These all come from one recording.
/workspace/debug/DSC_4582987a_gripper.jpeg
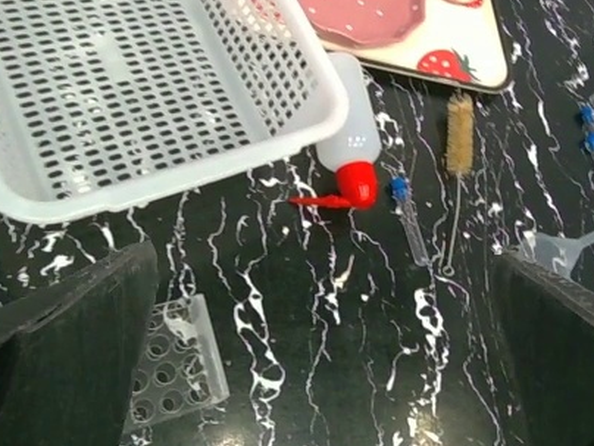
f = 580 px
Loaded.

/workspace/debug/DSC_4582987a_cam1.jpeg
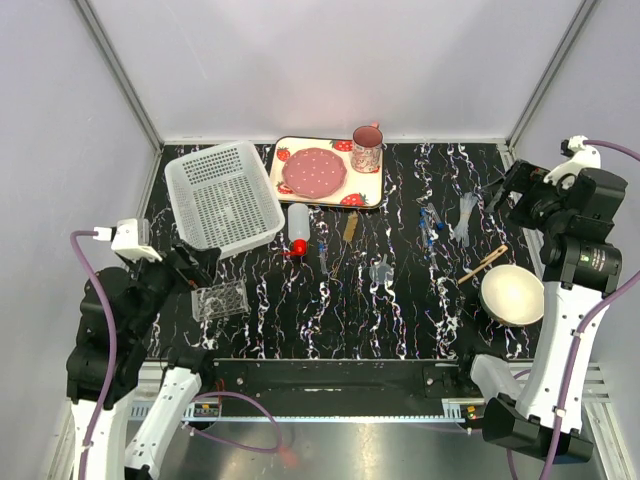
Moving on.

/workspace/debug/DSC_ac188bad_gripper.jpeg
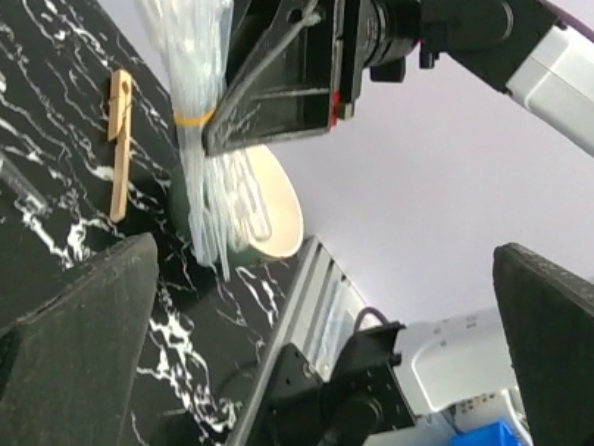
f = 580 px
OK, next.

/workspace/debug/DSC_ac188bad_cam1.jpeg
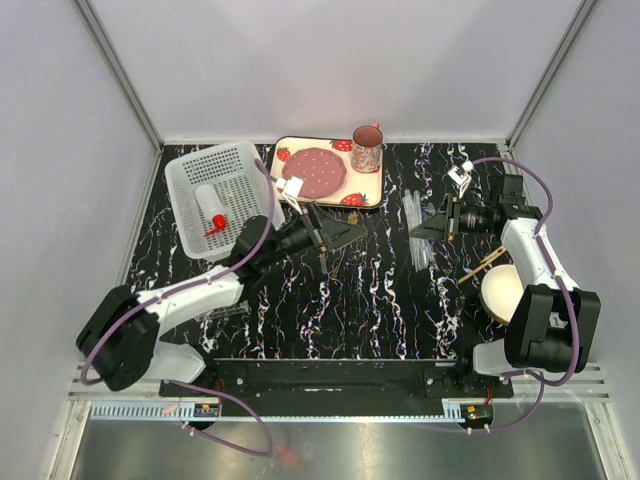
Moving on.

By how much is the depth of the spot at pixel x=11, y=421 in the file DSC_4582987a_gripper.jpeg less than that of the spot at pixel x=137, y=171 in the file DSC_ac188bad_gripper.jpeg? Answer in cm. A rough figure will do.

47 centimetres

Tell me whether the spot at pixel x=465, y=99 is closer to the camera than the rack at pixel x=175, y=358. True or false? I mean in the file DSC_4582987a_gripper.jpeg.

false

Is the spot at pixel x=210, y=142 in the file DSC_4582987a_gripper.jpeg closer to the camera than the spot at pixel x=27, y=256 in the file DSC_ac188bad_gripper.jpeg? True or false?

false

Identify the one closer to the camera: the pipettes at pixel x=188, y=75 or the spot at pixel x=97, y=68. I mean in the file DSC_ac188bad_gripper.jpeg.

the pipettes at pixel x=188, y=75

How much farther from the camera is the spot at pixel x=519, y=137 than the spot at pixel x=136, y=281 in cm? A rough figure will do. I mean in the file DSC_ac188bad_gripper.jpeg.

55 centimetres

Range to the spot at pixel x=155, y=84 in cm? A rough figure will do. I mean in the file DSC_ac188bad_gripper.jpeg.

65 centimetres

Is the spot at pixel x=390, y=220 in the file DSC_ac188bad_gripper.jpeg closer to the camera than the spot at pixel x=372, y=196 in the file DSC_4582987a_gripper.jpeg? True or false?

false

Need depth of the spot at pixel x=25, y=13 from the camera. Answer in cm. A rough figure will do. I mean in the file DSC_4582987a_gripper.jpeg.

50 centimetres

